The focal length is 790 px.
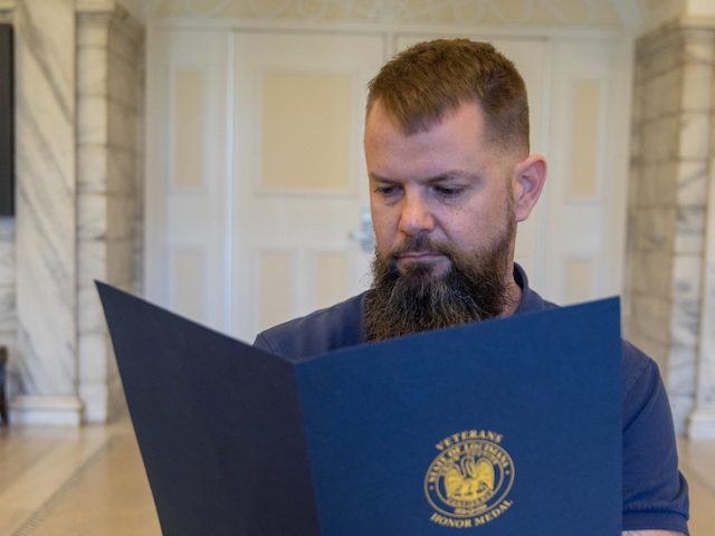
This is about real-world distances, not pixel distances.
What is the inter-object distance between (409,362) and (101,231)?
3.80 m

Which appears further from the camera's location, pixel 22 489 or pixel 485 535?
pixel 22 489

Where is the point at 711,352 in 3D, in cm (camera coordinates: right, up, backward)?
(188, -45, -420)

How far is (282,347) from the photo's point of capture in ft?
4.08

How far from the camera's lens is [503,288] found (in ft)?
3.83

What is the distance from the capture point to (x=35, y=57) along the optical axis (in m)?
4.03

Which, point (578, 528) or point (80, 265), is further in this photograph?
point (80, 265)

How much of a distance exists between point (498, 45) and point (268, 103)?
1414 mm

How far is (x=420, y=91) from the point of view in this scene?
1010mm

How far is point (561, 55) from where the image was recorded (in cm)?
472

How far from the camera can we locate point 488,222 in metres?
1.07

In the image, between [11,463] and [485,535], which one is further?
[11,463]

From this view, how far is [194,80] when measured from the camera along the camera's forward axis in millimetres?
4684

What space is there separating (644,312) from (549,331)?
4222 mm

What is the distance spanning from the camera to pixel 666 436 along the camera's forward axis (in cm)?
109

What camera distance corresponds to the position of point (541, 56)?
470 centimetres

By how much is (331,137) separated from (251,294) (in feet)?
3.48

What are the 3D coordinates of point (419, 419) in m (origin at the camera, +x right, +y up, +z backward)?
(0.05, -0.12, -0.64)

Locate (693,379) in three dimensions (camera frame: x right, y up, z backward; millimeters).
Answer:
(1809, -599, -4246)

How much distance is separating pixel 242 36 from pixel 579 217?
230cm

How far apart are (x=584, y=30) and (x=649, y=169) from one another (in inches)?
36.1

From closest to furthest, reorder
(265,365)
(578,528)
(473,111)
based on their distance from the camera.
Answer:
(265,365) < (578,528) < (473,111)

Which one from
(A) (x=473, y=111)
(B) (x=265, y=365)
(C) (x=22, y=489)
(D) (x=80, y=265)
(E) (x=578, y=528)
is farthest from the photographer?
(D) (x=80, y=265)
